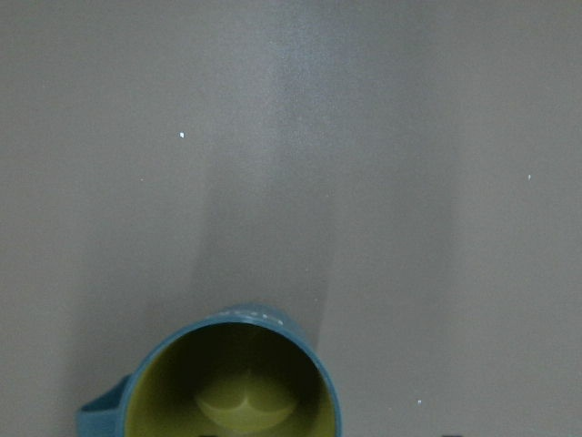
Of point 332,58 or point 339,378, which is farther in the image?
point 332,58

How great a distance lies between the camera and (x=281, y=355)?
254mm

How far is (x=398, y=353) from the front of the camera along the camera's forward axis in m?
0.26

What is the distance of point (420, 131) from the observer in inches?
10.90

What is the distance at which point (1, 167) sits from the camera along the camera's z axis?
0.26 m

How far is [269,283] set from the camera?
0.26 m

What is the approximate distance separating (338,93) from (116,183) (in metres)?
0.15

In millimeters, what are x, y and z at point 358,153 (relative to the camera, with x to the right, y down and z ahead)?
(43, -41, 273)

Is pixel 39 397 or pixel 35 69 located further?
pixel 35 69

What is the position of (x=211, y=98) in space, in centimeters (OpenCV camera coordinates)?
(-5.2, -7.7, 27.3)

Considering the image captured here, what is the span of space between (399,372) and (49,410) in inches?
8.27

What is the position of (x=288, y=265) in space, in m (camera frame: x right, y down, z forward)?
(-0.002, 0.030, 0.263)

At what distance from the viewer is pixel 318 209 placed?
268mm

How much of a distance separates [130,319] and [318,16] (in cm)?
23.0

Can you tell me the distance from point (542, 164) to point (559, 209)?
0.104 ft

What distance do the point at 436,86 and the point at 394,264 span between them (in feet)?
0.40

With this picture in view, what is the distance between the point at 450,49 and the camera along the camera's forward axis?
28.5 centimetres

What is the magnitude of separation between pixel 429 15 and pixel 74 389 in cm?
33.0

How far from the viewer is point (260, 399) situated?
0.822 feet

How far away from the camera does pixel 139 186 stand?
26.4 centimetres
